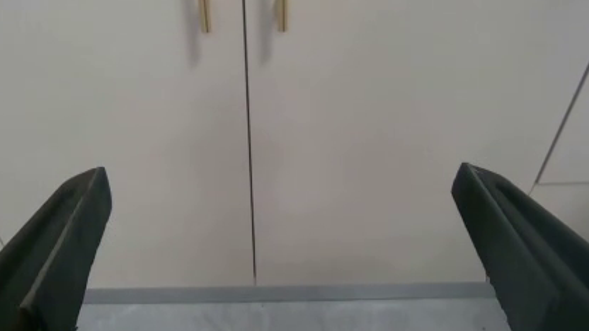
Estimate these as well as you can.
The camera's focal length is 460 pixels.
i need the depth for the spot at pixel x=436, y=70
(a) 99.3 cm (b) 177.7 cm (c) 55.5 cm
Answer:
c
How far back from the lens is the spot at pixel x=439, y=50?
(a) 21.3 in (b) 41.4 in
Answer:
a
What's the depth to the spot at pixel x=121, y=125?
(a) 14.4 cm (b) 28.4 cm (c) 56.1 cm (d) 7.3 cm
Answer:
c
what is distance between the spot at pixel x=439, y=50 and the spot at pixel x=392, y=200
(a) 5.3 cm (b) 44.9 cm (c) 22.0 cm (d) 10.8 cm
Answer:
c
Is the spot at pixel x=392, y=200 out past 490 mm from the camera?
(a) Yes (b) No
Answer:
a
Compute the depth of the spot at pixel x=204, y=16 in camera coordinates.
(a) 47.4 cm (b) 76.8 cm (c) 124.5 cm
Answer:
a
